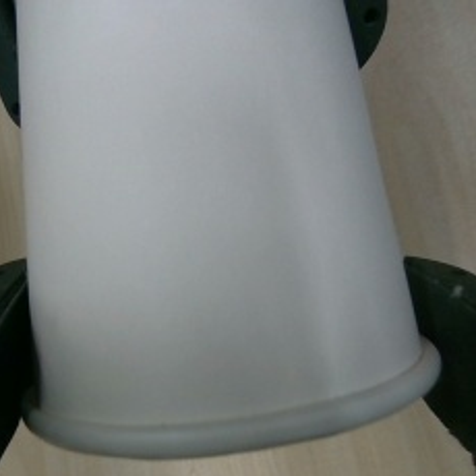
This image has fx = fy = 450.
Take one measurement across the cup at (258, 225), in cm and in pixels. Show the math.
Actual size ≈ 6.3 cm
Opposite edges: (28, 230), (392, 223)
Size in pixels = sqrt((392 - 28)^2 + (230 - 223)^2) = 364 px
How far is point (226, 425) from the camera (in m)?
0.06
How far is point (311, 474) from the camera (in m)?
0.17
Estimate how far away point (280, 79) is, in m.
0.07
